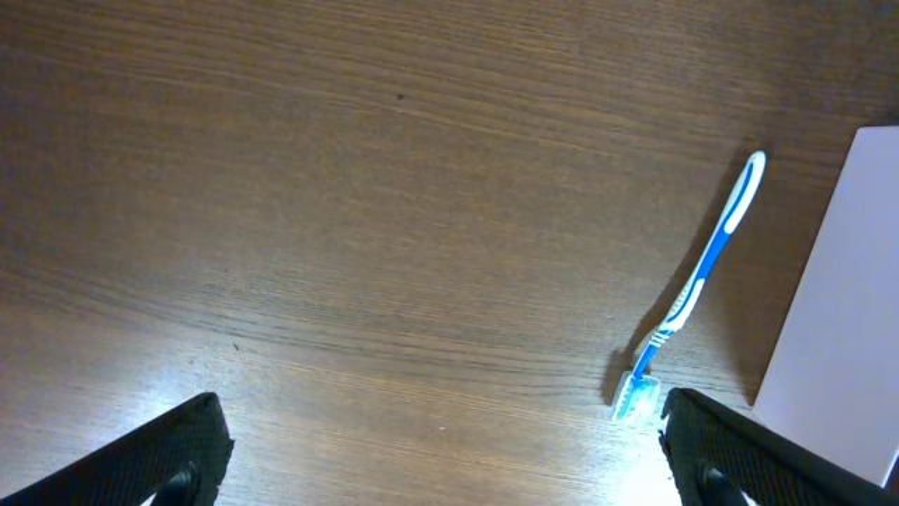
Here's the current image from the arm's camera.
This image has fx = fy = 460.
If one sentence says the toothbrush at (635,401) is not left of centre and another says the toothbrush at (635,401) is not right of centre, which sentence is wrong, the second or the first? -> The second.
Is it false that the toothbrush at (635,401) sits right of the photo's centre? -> No.
